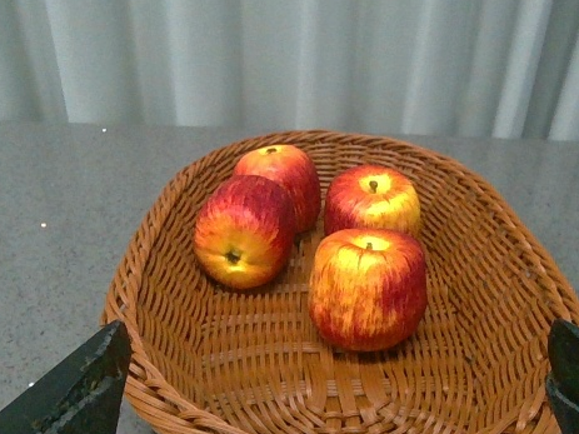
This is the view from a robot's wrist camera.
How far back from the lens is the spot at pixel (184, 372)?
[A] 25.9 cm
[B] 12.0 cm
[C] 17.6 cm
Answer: A
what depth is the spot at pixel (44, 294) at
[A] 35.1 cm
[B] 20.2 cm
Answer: A
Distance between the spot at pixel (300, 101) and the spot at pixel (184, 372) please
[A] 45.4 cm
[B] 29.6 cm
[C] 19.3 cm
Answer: A
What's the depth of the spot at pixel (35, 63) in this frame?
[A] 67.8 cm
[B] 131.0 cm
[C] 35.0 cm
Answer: A
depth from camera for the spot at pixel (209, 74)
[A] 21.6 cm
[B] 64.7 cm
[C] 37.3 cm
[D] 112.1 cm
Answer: B
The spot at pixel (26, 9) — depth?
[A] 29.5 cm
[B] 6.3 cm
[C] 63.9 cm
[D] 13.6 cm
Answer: C
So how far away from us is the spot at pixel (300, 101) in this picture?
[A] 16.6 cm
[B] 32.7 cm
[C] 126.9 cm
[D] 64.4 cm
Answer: D
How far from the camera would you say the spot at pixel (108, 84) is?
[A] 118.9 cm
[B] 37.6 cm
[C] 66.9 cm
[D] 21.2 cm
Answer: C
